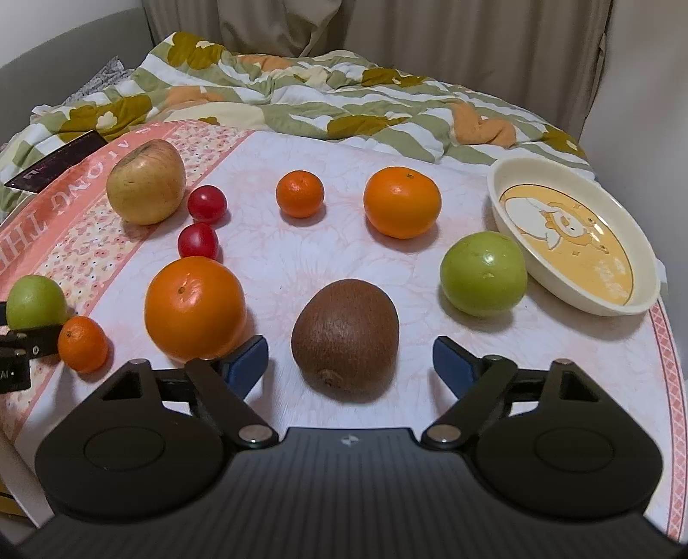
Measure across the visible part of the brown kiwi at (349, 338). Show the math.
Real size: about 5.2 cm
Edge pixels: (291, 338), (398, 338)
Size in the image = 398 - 291 = 107 px
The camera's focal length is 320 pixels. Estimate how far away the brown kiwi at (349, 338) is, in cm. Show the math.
Depth = focal length * real size / size in the image = 320 * 5.2 / 107 = 15.6 cm
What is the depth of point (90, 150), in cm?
58.6
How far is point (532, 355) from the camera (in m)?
0.180
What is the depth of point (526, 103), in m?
1.140
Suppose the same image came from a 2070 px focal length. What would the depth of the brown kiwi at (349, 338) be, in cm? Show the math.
Depth = focal length * real size / size in the image = 2070 * 5.2 / 107 = 100.6 cm
